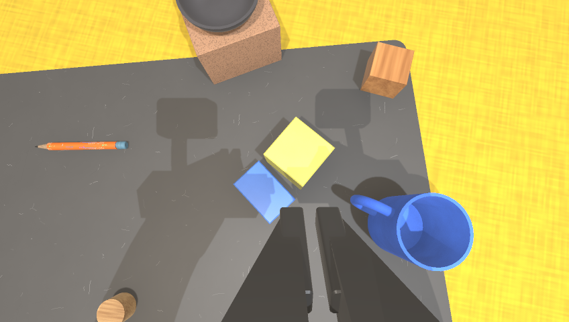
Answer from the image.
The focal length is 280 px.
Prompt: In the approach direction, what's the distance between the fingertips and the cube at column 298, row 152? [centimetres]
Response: 19.2

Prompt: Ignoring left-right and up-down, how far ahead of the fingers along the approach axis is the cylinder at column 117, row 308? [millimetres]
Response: 122

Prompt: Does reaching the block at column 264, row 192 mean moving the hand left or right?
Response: left

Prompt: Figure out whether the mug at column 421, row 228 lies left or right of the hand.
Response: right

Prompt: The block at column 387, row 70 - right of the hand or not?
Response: Yes.

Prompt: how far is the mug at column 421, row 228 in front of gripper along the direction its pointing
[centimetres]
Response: 18.0

